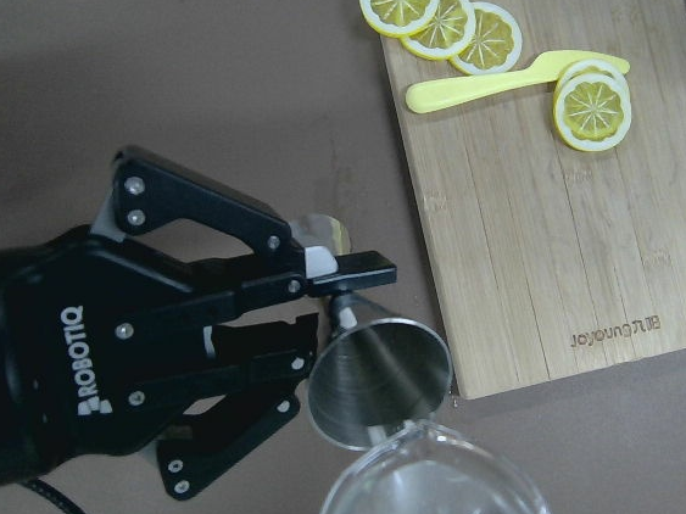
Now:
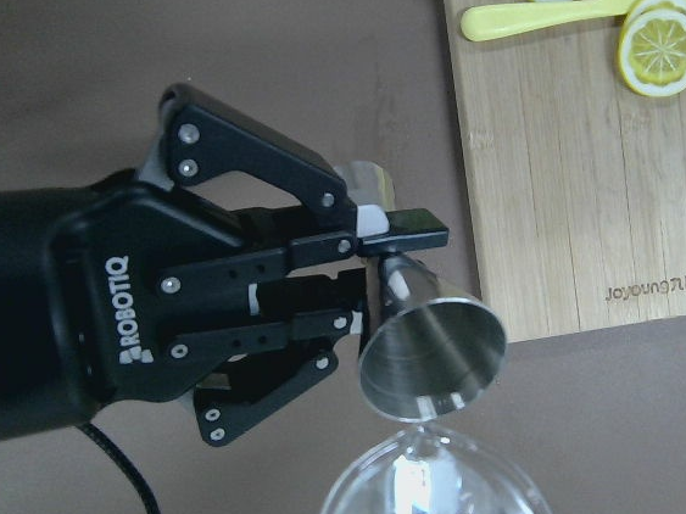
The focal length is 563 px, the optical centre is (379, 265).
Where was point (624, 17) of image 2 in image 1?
[555, 83]
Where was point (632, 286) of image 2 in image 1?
[596, 332]
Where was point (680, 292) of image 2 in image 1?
[643, 334]
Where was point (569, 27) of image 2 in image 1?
[506, 95]
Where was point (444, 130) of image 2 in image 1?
[400, 196]
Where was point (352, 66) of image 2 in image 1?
[309, 143]
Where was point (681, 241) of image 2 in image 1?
[637, 284]
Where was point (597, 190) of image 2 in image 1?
[550, 241]
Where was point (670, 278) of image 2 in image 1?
[631, 321]
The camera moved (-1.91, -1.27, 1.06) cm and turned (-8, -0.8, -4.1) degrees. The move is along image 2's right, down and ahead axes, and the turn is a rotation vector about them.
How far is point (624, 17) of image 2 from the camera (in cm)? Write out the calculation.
Match in image 1: (555, 83)
Lens distortion: small
Corrected for the turn = (555, 83) rotated by (8, 0.8, 4.1) degrees = (590, 5)
Disparity in x = 590 − 624 = -34 px
Pixels from centre = 590 − 379 = 211 px
Depth = (focal length × move right − pixels from centre × move ahead) / disparity = (563 × (-1.91) − 211 × 1.06) / (-34) = (-1075.33 − 223.66) / (-34) = -1298.99 / (-34) = 38.2 cm
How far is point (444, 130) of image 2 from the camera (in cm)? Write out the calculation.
Match in image 1: (400, 196)
Lens distortion: small
Corrected for the turn = (400, 196) rotated by (8, 0.8, 4.1) degrees = (416, 116)
Disparity in x = 416 − 444 = -28 px
Pixels from centre = 416 − 379 = 37 px
Depth = (focal length × move right − pixels from centre × move ahead) / disparity = (563 × (-1.91) − 37 × 1.06) / (-28) = (-1075.33 − 39.22) / (-28) = -1114.55 / (-28) = 39.8 cm
